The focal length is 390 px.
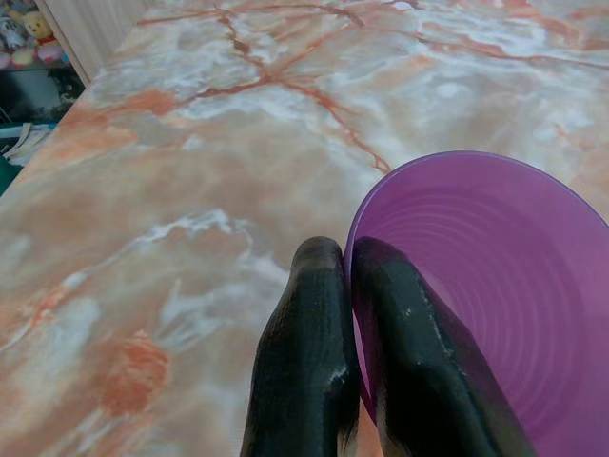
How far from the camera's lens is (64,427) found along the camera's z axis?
0.577 feet

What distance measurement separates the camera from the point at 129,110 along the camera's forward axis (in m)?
0.361

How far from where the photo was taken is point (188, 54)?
16.97 inches

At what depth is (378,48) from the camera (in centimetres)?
39.3

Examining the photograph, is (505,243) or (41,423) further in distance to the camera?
(41,423)

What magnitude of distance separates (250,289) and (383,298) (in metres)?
0.153

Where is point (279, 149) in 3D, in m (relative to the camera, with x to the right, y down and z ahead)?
(-0.018, -0.057, 0.296)

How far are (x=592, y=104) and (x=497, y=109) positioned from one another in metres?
0.071

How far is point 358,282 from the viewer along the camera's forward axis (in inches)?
3.27

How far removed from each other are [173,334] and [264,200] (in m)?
0.104

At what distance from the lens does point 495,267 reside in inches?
5.38

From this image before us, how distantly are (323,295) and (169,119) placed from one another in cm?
32.0

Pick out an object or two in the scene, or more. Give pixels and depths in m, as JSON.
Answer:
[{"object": "translucent purple plastic bowl", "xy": [494, 295], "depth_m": 0.138}]

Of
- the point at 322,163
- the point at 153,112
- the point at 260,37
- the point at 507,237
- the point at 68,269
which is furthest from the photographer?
the point at 260,37

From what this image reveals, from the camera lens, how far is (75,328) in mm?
210

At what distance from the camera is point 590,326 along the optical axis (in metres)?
0.111

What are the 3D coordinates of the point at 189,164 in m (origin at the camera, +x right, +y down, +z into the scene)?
(-0.087, -0.047, 0.296)

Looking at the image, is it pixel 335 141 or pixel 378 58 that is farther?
pixel 378 58
